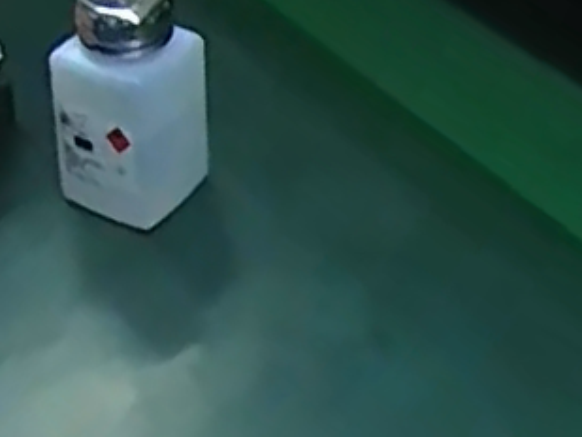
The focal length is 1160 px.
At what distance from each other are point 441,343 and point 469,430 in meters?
0.047

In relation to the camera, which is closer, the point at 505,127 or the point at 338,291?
the point at 338,291

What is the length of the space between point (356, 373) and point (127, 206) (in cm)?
12.4

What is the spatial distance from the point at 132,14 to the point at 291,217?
119 mm

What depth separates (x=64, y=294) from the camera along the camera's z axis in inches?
19.01

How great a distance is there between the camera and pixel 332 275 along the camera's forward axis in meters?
0.507

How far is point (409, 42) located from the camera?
64.7 centimetres

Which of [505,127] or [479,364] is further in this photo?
[505,127]

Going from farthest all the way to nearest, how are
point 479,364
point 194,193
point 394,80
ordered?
point 394,80 > point 194,193 > point 479,364

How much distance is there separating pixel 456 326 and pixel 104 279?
149 millimetres

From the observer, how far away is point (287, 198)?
1.749ft

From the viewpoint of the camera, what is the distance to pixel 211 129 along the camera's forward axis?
544mm

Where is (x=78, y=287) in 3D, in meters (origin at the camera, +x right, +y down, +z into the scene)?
(-0.090, 0.029, 0.486)

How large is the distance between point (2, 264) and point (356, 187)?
166 millimetres

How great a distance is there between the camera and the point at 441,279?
508mm

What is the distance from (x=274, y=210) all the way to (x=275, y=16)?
0.385 feet

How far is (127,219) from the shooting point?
0.504m

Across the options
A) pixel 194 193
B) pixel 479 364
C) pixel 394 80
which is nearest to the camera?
pixel 479 364

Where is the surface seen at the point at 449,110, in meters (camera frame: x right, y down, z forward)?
(0.080, -0.055, 0.596)

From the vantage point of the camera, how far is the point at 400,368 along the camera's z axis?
18.39 inches

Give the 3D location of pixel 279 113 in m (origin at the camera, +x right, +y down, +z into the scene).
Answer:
(-0.005, -0.050, 0.560)

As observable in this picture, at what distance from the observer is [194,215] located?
524 millimetres

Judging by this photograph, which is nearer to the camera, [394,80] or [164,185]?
[164,185]
